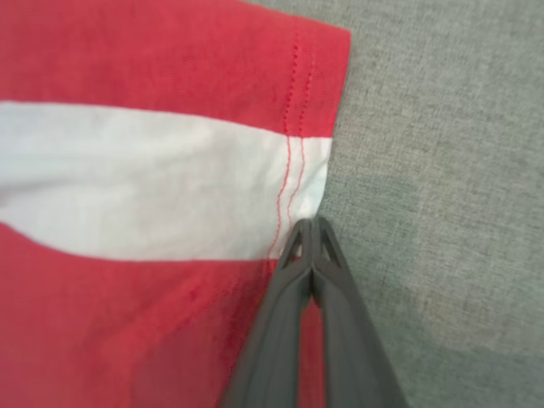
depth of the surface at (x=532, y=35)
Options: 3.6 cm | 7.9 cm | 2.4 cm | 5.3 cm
7.9 cm
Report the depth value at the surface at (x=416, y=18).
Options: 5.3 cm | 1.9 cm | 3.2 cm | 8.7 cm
8.7 cm
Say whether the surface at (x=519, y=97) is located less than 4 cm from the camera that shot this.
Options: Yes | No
No
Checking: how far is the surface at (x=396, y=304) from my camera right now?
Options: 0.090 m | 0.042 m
0.090 m
